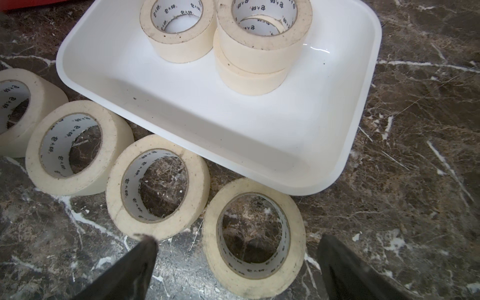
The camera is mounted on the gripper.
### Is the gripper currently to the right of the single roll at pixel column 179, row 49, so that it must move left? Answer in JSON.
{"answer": true}

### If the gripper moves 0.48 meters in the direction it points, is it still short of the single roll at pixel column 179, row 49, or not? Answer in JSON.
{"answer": false}

